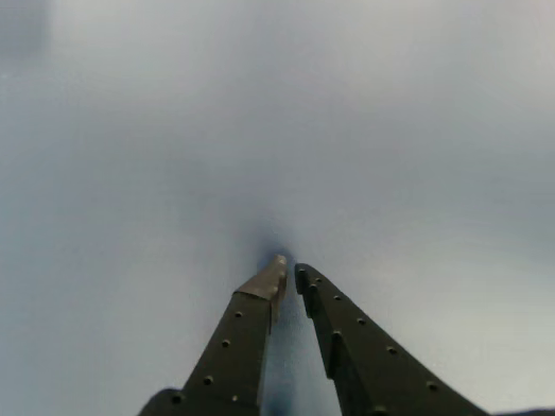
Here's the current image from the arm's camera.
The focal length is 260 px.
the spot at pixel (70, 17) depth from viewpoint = 12.7 cm.
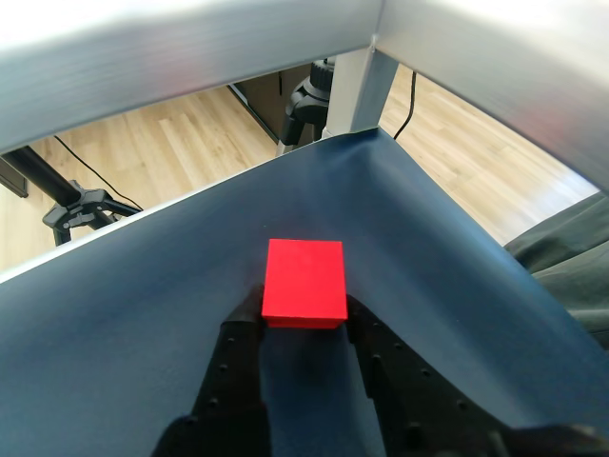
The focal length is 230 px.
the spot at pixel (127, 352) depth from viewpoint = 11.5 cm.
